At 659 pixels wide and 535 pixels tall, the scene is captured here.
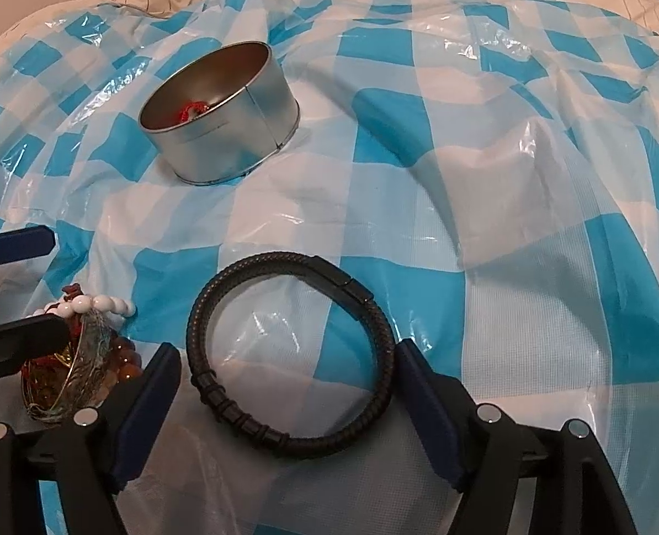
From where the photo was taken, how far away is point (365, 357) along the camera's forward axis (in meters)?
0.116

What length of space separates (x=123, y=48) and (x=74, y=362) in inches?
19.34

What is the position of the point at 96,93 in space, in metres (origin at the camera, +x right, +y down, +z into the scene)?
(-0.246, -0.191, 0.268)

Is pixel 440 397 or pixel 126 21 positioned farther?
pixel 126 21

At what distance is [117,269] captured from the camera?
165mm

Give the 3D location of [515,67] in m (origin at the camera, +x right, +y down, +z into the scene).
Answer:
(0.151, -0.153, 0.202)

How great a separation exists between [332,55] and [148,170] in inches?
6.29

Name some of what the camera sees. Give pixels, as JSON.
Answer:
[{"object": "black braided bracelet", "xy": [291, 349]}]

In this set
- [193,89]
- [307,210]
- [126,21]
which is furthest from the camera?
[126,21]

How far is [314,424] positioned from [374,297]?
5.4 centimetres

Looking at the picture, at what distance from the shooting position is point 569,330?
0.312 feet

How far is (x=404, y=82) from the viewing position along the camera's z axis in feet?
0.607

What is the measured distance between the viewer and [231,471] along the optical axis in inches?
3.60

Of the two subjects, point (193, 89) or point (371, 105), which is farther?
point (193, 89)

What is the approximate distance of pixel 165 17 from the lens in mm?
396

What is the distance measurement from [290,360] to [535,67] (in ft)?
0.885

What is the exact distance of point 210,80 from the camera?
218mm

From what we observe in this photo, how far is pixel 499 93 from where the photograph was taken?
15.7cm
